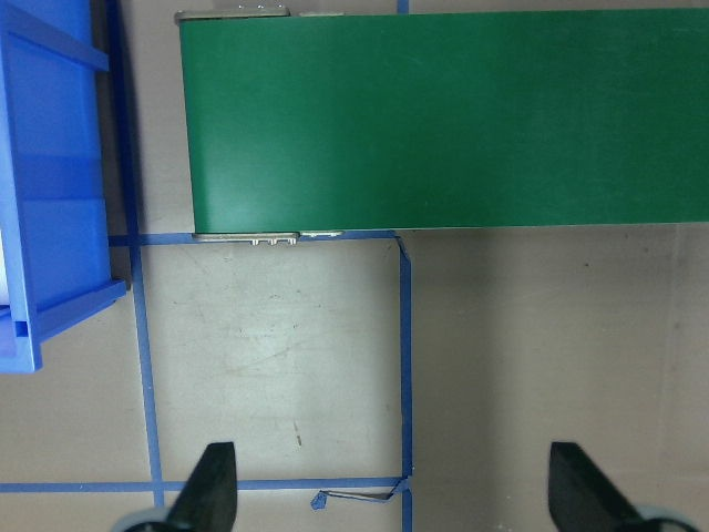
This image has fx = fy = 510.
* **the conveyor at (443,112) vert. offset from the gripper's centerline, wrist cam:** 14.5 cm up
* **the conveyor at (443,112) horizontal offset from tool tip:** 4.8 cm to the right
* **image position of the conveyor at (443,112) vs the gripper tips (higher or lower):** higher
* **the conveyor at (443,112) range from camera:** 37.0 cm
